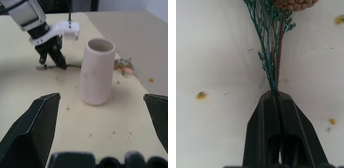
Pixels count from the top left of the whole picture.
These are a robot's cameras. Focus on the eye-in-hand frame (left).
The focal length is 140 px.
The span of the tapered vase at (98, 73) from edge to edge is 6.6 cm.
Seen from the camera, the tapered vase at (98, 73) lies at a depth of 26.6 cm.
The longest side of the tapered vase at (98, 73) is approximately 14.7 cm.
